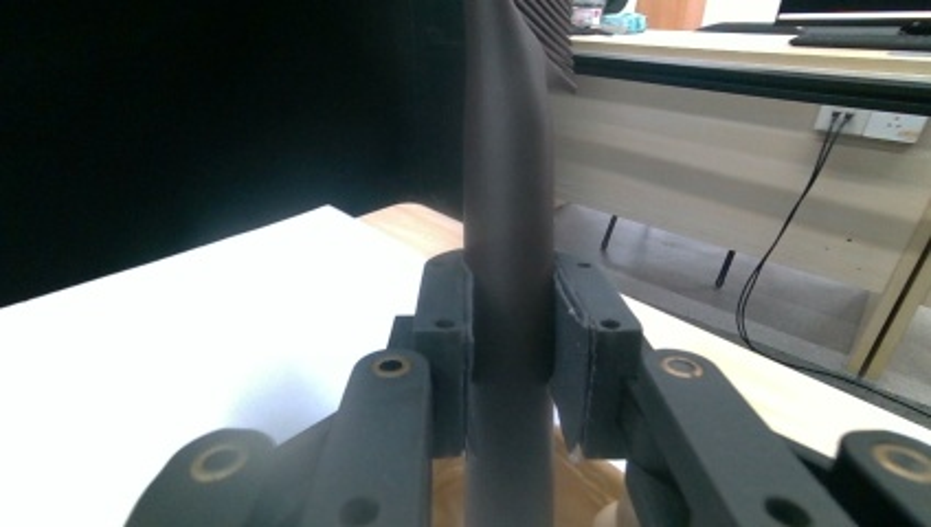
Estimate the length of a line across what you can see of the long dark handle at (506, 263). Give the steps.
Physical size ~ 1.6 cm
Edge pixels: (468, 263), (552, 263)
Size in pixels = 552 - 468 = 84 px
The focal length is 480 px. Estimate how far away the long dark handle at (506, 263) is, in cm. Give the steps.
Distance = focal length * physical size / size in pixels = 480 * 1.6 / 84 = 9.1 cm
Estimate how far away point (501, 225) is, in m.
0.091
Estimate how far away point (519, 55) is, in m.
0.090
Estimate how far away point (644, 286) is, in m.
1.647
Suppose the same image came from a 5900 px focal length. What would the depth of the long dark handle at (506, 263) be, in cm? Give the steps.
Distance = focal length * physical size / size in pixels = 5900 * 1.6 / 84 = 112.4 cm
